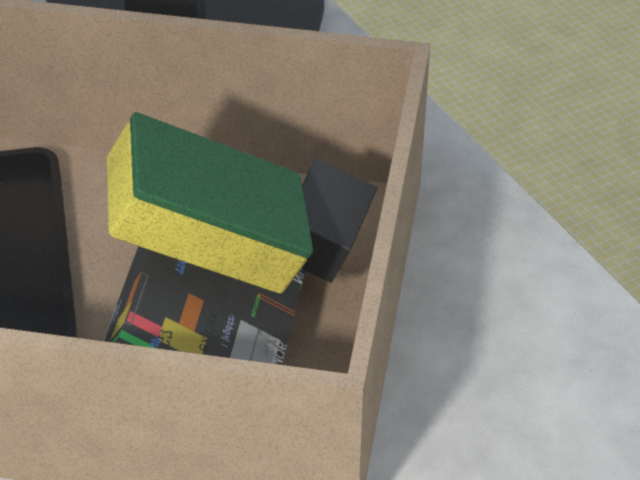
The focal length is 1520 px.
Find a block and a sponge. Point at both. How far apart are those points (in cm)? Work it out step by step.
Block: at (333, 215), depth ≈ 92.3 cm
Sponge: at (207, 204), depth ≈ 84.2 cm
Gap across the image ≈ 7.1 cm
Depth gap = 92.3 - 84.2 = 8.1 cm
Straight-line distance = sqrt(gap across the image^2 + depth gap^2) = sqrt(7.1^2 + 8.1^2) = 10.8 cm
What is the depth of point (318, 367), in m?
0.943
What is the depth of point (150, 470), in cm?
85.4
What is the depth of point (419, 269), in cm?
101.0
